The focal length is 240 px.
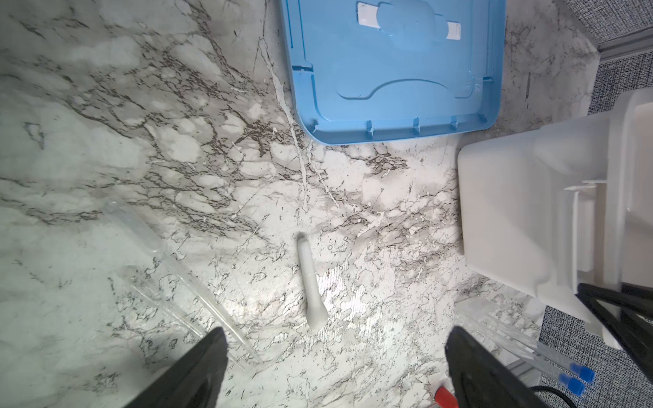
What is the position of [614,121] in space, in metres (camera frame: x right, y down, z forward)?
(0.250, -0.068, 0.196)

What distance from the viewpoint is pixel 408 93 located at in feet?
0.96

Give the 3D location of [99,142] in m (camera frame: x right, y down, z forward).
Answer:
(-0.165, -0.042, 0.180)

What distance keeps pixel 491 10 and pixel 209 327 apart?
52.1cm

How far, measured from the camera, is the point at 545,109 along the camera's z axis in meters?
0.45

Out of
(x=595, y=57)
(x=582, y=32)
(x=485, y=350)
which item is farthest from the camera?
(x=595, y=57)

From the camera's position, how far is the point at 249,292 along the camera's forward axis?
244 millimetres

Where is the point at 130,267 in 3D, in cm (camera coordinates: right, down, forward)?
(-15.9, 4.9, 19.8)

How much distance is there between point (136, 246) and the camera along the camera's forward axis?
0.20 m

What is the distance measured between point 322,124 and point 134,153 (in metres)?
0.16

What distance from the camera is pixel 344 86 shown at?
253 mm

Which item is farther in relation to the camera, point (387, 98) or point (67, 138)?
point (387, 98)

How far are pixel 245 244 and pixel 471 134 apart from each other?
1.180 ft

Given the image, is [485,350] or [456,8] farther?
[456,8]

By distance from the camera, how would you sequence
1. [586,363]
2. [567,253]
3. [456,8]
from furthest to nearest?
[586,363] > [456,8] > [567,253]

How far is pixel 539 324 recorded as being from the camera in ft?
1.92

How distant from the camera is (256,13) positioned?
212 mm

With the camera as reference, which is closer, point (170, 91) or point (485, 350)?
point (485, 350)

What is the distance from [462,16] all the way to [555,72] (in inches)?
11.68

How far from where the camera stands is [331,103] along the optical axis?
25.0 cm

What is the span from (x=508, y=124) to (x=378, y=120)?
286mm

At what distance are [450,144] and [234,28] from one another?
0.991ft

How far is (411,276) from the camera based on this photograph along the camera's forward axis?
0.35m
